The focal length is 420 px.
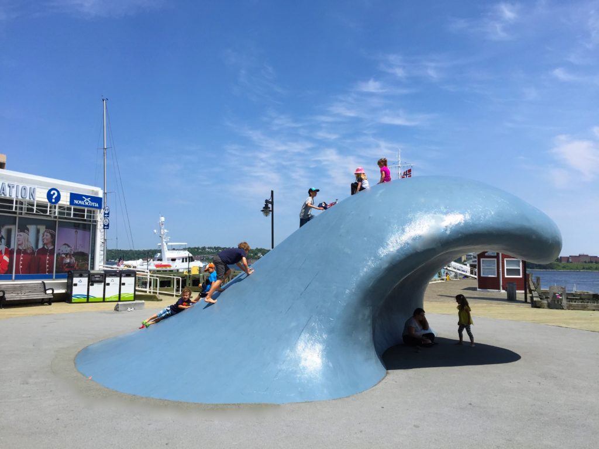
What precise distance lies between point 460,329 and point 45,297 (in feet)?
55.2

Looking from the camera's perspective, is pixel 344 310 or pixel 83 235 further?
pixel 83 235

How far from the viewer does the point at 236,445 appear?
169 inches

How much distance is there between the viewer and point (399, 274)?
6926 millimetres

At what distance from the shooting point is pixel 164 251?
67750mm

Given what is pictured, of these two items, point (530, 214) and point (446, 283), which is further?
point (446, 283)

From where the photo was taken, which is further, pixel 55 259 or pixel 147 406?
pixel 55 259

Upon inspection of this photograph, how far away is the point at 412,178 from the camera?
8.50 metres

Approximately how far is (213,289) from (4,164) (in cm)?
3046

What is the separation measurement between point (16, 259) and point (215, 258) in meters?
15.9

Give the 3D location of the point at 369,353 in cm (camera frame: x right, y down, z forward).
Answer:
(114, 208, 687)

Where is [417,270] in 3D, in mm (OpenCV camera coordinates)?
(2761, 1070, 9906)

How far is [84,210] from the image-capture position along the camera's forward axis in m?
22.2

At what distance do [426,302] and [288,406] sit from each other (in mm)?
18366

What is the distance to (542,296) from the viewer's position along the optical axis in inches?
835

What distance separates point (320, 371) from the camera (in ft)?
19.7

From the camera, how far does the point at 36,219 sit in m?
20.0

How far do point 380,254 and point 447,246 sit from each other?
1108 mm

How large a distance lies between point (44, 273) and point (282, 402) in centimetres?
1899

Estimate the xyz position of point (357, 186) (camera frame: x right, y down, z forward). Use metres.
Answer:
(1.27, -0.83, 9.36)

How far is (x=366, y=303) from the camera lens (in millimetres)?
6773

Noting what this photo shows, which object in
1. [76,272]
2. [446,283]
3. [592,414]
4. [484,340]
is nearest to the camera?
[592,414]

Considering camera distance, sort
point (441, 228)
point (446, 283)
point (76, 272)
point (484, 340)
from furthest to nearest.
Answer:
point (446, 283), point (76, 272), point (484, 340), point (441, 228)
